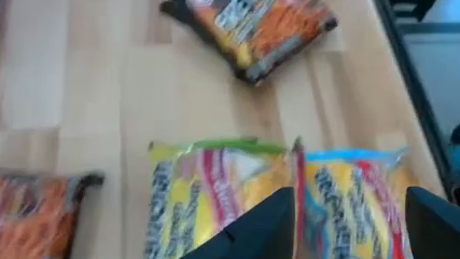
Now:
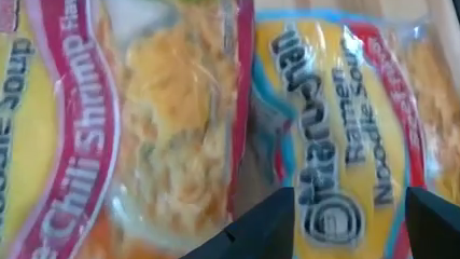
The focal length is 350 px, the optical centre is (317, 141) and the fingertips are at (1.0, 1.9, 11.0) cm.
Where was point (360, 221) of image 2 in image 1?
out of view
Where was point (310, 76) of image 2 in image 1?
[336, 195]
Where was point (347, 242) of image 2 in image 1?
out of view
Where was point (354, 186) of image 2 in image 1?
[362, 253]
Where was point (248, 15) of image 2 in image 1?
[302, 162]
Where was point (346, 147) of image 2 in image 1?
[358, 236]
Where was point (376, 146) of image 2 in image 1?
[372, 232]
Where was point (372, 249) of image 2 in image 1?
out of view
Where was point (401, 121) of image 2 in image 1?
[387, 218]
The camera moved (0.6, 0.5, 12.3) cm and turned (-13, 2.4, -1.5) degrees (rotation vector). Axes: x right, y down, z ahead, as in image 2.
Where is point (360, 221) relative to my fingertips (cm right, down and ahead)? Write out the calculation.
Match in image 1: out of view, so can't triangulate
Depth by eye ≈ 12.7 cm
Right of the camera = (x - centre x) · depth / focal length = (360 - 317) · 12.7 / 350 = 1.6 cm
Down from the camera = (y - centre y) · depth / focal length = (221 - 141) · 12.7 / 350 = 2.9 cm
Offset = (right, down, depth) - fingertips = (1.6, 2.9, 12.7) - (1.0, 1.9, 11.0) = (0.6, 1.0, 1.7) cm
Between the fingers? maybe
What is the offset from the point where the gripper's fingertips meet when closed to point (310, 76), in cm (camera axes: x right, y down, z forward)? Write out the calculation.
Match in image 1: (336, 195)
Lens distortion: small
Corrected for the turn = (336, 195) rotated by (13, -2.4, 1.5) degrees = (321, 115)
Parallax in y = 115 - 76 = 39 px
Pixels from centre = 115 - 141 = -26 px
Depth = (focal length · move down - pixels from centre · move ahead) / parallax = (350 · 0.5 - (-26) · 12.3) / 39 = (175 - (-319.8)) / 39 = 494.8 / 39 = 12.7 cm
Right of the camera = (x - centre x) · depth / focal length = (310 - 317) · 12.7 / 350 = -0.3 cm
Down from the camera = (y - centre y) · depth / focal length = (76 - 141) · 12.7 / 350 = -2.4 cm
Offset = (right, down, depth) - fingertips = (-0.3, -2.4, 12.7) - (1.0, 1.9, 11.0) = (-1.3, -4.3, 1.7) cm
Between the fingers? no
